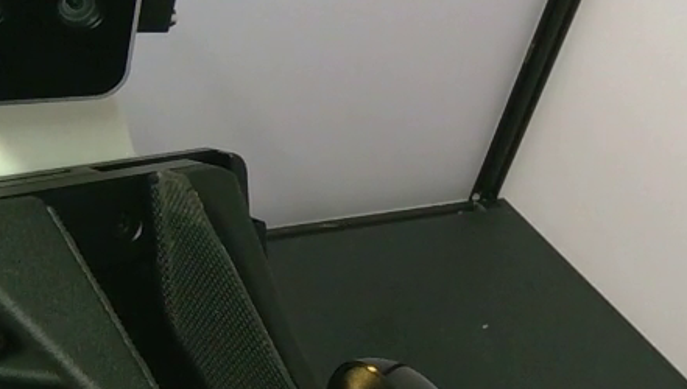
From where this photo was taken, how far away is the point at (570, 50), in cm? Leave out the unit. -> 85.3
Farther one, the point at (511, 87) or the point at (371, 307)? -> point at (511, 87)
Is the distance from the camera to the point at (627, 108) smaller than the distance from the camera to the point at (497, 372)? -> No
How far does the point at (627, 69) lie from the point of view of this shot, in cm? Leave out the unit. -> 77.4
Checking: how far is the point at (144, 91) from my camera right now, in cm? Leave out the unit. -> 68.1
How far do you reckon the point at (144, 91) is from the point at (627, 108), in cm? Leave out the unit. -> 53.7
